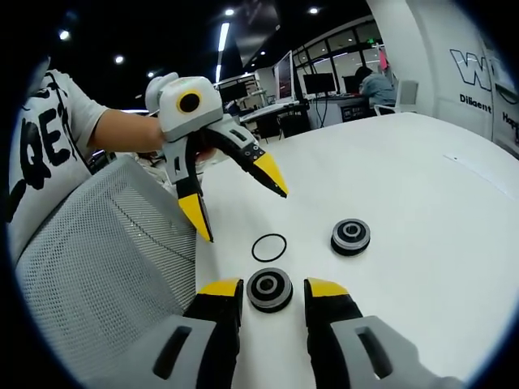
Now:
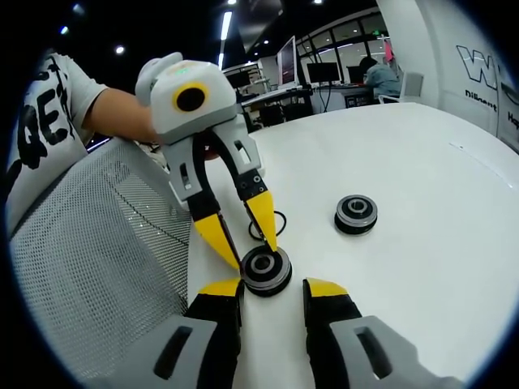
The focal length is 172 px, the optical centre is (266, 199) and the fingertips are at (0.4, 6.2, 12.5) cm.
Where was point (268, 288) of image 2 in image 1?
[271, 306]
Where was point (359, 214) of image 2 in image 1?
[353, 238]
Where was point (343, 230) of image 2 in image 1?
[339, 252]
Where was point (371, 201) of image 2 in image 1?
[364, 224]
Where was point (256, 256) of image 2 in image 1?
[261, 278]
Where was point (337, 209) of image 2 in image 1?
[333, 233]
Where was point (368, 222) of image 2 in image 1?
[362, 245]
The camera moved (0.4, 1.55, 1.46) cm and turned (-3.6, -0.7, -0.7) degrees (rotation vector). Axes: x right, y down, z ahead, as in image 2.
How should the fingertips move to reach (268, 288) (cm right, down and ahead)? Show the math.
Match in image 1: (271, 306)
Lens distortion: too large to triangulate
Depth ≈ 11.4 cm
Right of the camera ≈ 0.1 cm
Down from the camera ≈ 6.5 cm
Offset = (right, down, depth) - fingertips = (0.1, 6.5, 11.4) - (0.4, 6.2, 12.5) = (-0.3, 0.3, -1.1) cm
Between the fingers? yes
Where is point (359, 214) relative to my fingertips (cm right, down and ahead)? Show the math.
Match in image 1: (353, 238)
Lens distortion: too large to triangulate
Depth ≈ 13.9 cm
Right of the camera ≈ 8.3 cm
Down from the camera ≈ 1.3 cm
Offset = (right, down, depth) - fingertips = (8.3, 1.3, 13.9) - (0.4, 6.2, 12.5) = (7.9, -4.9, 1.4) cm
Between the fingers? no
